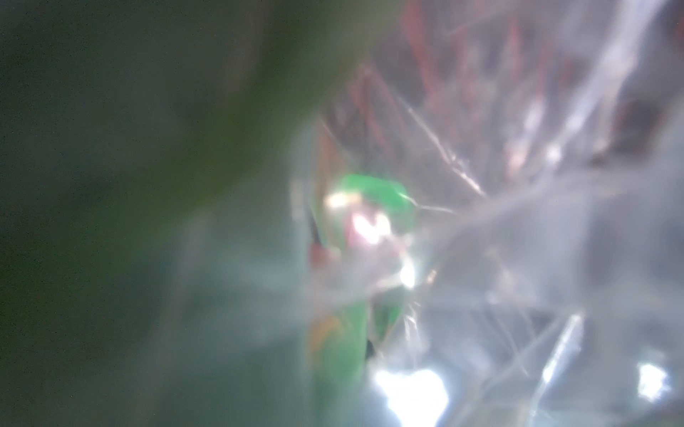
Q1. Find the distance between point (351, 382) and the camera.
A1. It's roughly 15.3cm from the lens.

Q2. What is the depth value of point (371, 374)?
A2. 7.5cm or so.

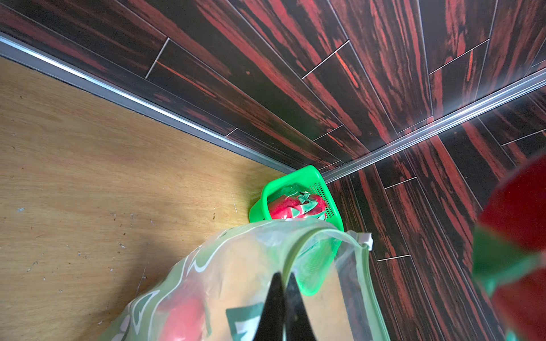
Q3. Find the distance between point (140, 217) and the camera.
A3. It's roughly 32.2cm from the lens.

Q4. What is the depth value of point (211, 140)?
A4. 50.5cm or so.

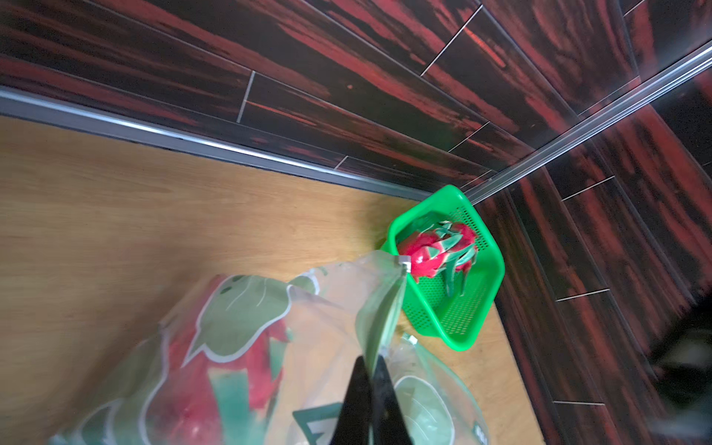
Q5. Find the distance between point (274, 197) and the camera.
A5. It's roughly 45.7cm from the lens.

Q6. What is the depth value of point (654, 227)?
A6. 54.0cm or so.

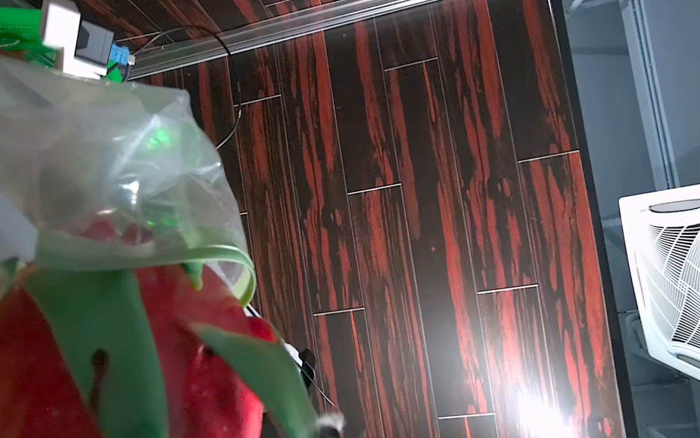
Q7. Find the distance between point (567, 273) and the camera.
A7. It's roughly 79.5cm from the lens.

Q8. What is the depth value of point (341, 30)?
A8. 83.0cm or so.

